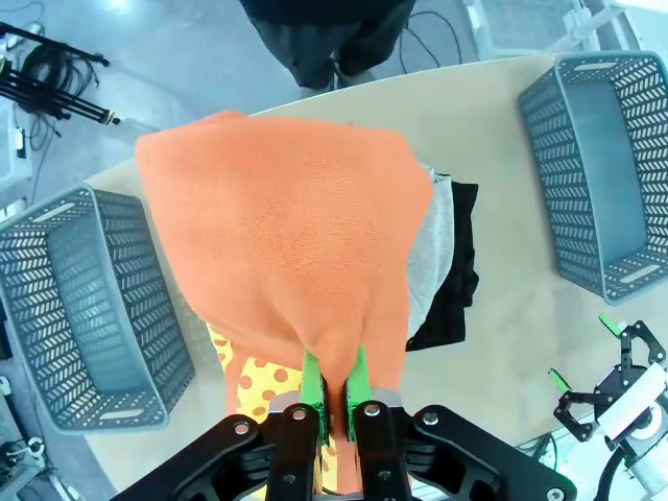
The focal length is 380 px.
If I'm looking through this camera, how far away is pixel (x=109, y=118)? 1.249 meters
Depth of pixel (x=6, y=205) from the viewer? 1.391 meters
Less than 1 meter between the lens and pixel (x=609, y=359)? yes
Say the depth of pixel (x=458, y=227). 0.396 meters
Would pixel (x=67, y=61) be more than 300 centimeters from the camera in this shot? no
